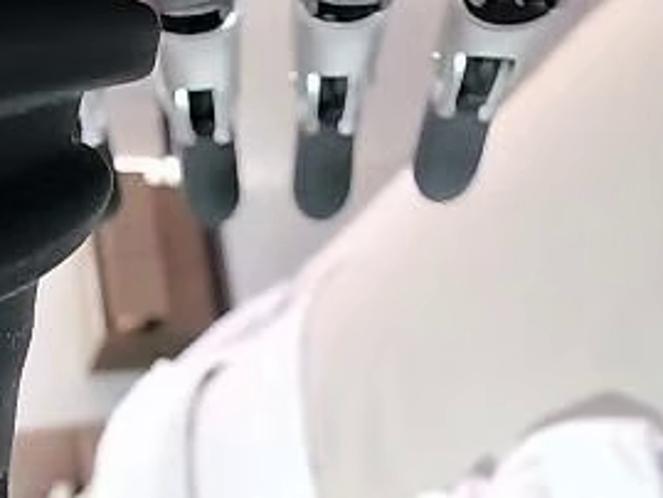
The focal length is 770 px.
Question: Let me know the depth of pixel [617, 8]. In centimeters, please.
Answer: 47.3 cm.

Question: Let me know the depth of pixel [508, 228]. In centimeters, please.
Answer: 47.5 cm.

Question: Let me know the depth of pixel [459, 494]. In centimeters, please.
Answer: 45.2 cm.

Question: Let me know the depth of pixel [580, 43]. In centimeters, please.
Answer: 48.8 cm.

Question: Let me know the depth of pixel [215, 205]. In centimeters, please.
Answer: 21.5 cm.

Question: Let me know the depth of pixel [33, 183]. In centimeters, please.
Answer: 6.4 cm.

